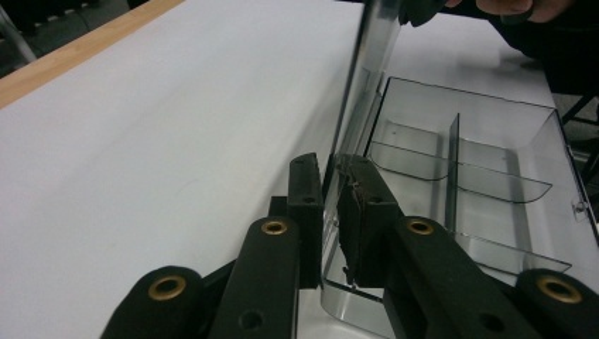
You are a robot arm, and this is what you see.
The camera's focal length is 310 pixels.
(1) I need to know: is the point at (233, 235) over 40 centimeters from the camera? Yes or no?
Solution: No
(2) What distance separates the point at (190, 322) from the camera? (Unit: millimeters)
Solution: It's roughly 54 millimeters from the lens.
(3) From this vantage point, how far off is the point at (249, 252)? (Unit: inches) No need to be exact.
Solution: About 3 inches from the camera.
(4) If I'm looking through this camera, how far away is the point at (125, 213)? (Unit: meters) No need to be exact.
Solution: It's about 0.21 meters away.
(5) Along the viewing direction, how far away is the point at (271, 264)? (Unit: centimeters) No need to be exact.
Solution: Maybe 6 centimeters.
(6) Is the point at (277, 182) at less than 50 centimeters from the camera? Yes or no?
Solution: Yes
